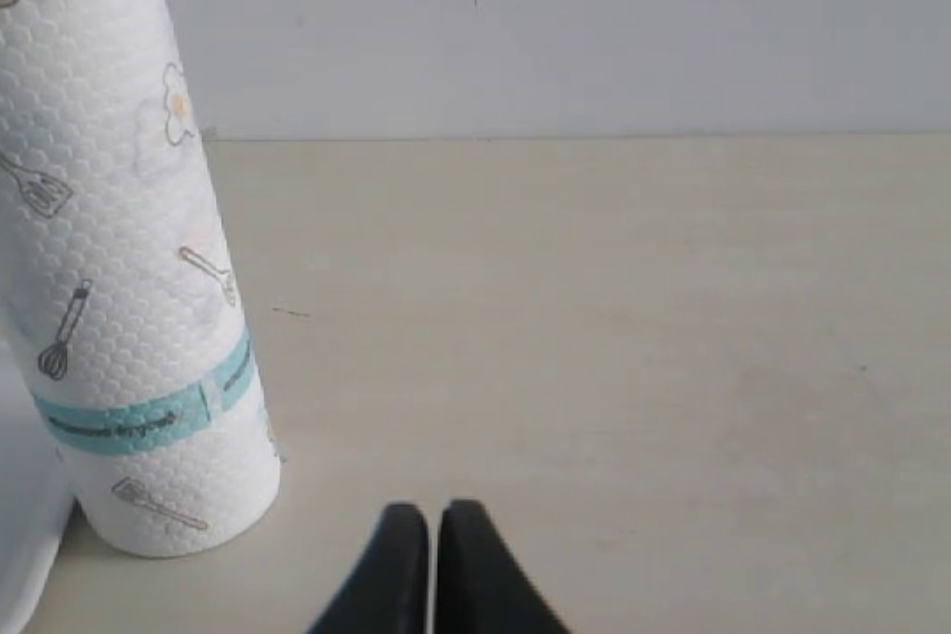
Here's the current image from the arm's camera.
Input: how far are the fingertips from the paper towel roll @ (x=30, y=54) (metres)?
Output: ~0.185 m
